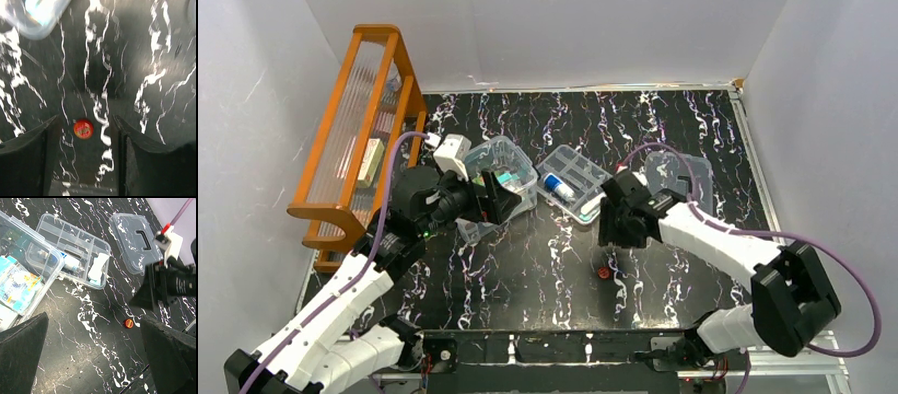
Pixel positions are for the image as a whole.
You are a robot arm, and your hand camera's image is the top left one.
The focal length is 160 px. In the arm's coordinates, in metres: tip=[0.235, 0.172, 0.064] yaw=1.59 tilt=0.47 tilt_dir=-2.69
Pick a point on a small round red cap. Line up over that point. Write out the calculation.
Small round red cap: pixel (83, 128)
Spot straight below the gripper: (95, 95)
Offset right in the picture ≈ -0.013 m
Offset up in the picture ≈ -0.048 m
Picture right, in the arm's axes = (cos(yaw), sin(yaw)) = (cos(1.59), sin(1.59)) = (-0.019, 1.000)
Picture up, in the arm's axes = (-sin(yaw), cos(yaw)) = (-1.000, -0.019)
Move = offset right * picture right + offset up * picture up = -0.013 * (-0.019, 1.000) + (-0.048) * (-1.000, -0.019) = (0.048, -0.012) m
New position = tip + move = (0.235, 0.172) + (0.048, -0.012) = (0.283, 0.160) m
Distance to move = sqrt(0.048^2 + (-0.012)^2) = 0.049 m
Already lined up (within 0.02 m)? 0.049 >= 0.02, so no
